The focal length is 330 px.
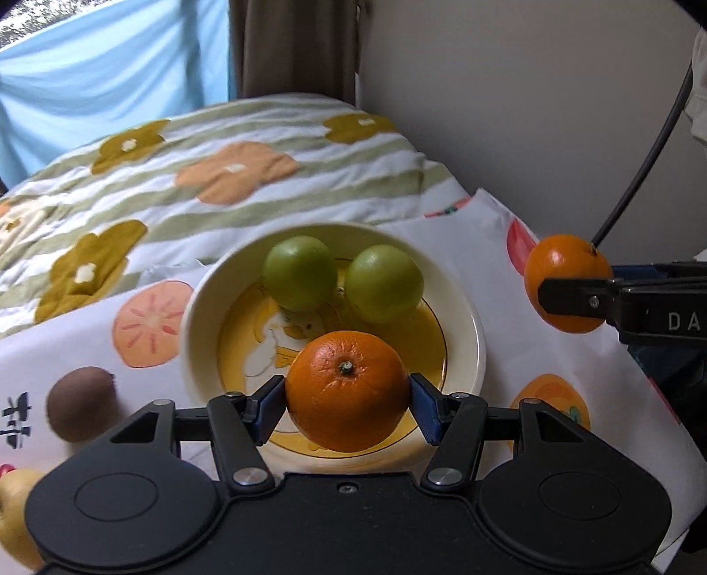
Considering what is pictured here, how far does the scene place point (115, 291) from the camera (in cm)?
44.4

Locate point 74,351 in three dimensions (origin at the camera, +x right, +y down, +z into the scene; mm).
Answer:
(-236, 38, 210)

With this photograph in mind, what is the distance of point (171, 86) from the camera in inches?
40.31

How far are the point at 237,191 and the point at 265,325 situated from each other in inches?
20.59

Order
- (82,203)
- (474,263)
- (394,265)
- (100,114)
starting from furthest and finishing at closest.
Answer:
(100,114) → (82,203) → (474,263) → (394,265)

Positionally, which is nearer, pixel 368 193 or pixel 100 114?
pixel 368 193

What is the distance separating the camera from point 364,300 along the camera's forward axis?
218 millimetres

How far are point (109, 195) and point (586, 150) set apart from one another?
44.82 inches

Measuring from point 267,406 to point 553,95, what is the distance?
0.827 metres

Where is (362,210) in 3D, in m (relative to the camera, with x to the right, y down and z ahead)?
(0.027, -0.187, 0.620)

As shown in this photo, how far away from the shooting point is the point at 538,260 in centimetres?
15.8

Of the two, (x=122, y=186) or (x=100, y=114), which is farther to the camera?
(x=100, y=114)

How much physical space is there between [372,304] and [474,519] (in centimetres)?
17.3

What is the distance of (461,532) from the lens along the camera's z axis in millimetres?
46

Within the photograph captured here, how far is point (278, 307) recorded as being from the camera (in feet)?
0.813

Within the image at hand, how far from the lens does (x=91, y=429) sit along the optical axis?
0.539ft

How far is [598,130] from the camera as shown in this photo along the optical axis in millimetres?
467

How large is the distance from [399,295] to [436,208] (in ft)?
1.593

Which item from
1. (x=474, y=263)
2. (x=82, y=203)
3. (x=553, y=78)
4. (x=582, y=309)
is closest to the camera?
(x=582, y=309)

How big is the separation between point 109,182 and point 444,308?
914 millimetres

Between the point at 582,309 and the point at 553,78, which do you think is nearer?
the point at 582,309

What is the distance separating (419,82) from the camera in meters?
0.885

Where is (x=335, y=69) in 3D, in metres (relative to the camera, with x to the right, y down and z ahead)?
(-0.053, -1.013, 1.139)
